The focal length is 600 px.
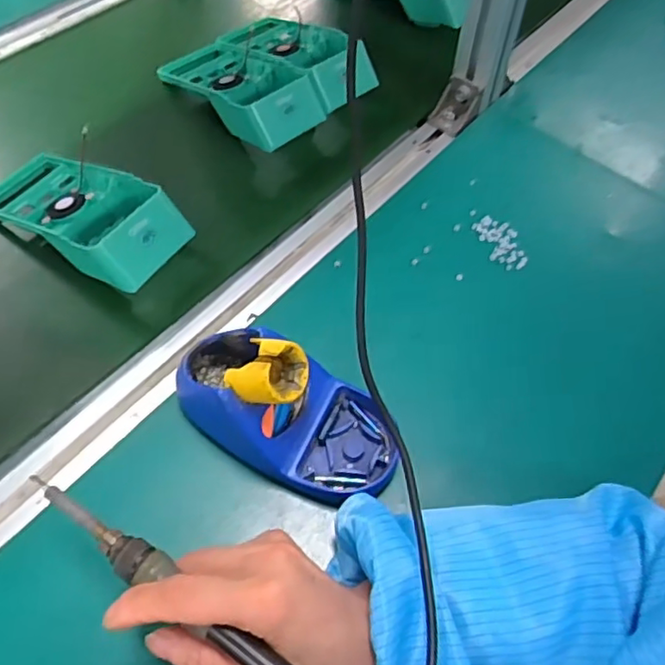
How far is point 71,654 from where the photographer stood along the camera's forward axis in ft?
1.191

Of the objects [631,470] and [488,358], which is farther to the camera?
[488,358]

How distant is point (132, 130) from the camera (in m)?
0.608

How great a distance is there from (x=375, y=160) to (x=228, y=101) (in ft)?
0.495

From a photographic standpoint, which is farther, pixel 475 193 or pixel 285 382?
pixel 475 193

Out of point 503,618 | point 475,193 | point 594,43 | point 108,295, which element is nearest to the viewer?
point 503,618

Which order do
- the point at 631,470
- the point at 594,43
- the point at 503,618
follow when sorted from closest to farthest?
the point at 503,618 < the point at 631,470 < the point at 594,43

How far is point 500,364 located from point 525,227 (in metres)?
0.129

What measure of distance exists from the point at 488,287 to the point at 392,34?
40.5 centimetres

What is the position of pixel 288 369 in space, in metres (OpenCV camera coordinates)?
(-0.027, 0.022, 0.381)

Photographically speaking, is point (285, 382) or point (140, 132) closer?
point (285, 382)

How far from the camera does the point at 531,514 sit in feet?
1.194

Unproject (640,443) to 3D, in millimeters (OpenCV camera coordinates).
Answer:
(232, 83, 456)

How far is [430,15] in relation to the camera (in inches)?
26.56

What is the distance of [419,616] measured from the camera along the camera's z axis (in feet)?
1.071

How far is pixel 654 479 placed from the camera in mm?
429

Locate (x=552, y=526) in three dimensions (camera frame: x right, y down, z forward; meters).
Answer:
(0.127, 0.112, 0.355)

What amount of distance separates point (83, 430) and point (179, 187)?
0.797ft

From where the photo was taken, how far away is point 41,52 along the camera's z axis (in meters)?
0.661

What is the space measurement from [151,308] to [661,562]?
38.4cm

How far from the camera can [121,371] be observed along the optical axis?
46.4cm

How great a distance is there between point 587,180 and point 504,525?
0.356 metres

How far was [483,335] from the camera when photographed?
1.683 feet
